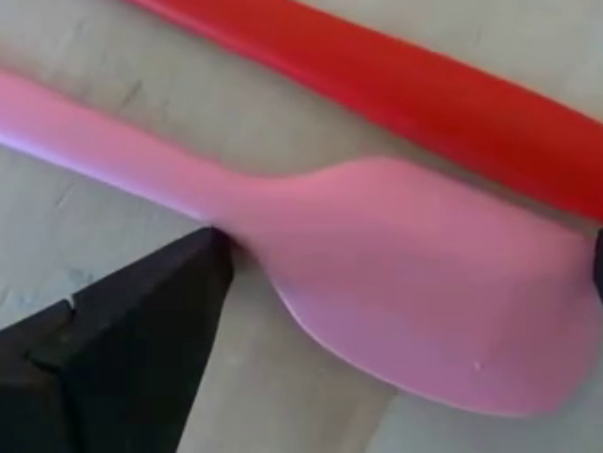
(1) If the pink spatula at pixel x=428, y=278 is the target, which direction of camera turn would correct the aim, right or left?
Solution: right
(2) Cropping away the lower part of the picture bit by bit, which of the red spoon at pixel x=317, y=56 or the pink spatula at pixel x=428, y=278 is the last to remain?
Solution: the red spoon
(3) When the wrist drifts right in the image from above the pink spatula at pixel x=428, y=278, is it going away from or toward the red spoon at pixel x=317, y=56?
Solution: away from
